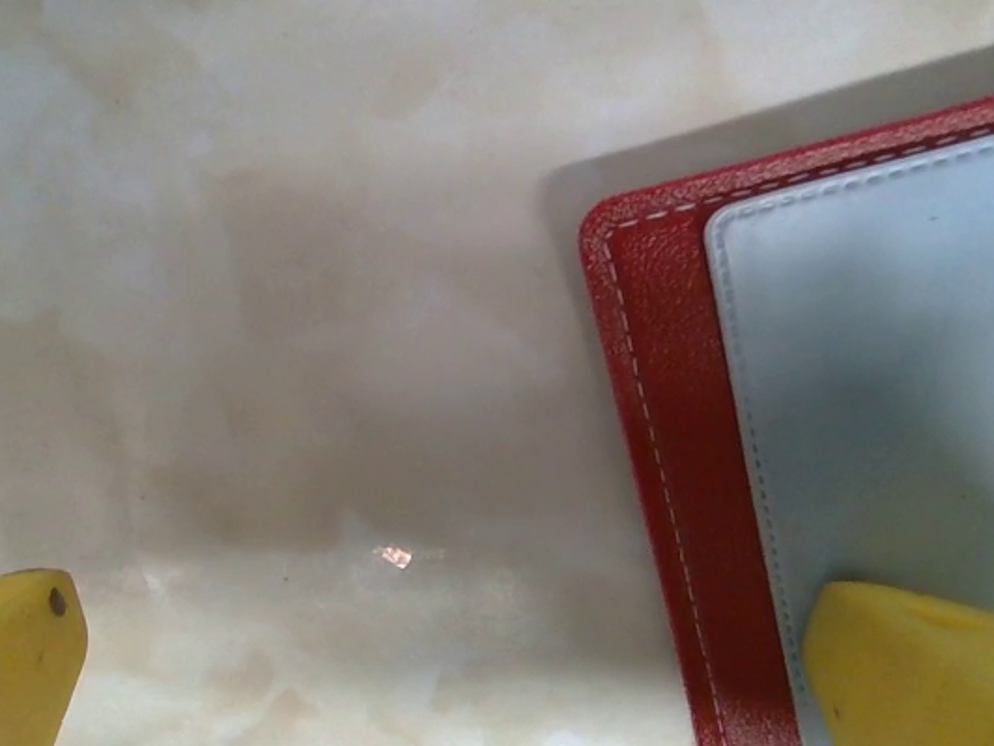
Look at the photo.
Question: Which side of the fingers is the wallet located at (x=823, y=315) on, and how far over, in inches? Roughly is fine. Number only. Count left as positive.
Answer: -2

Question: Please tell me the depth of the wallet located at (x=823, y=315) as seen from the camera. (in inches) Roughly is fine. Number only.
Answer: 3

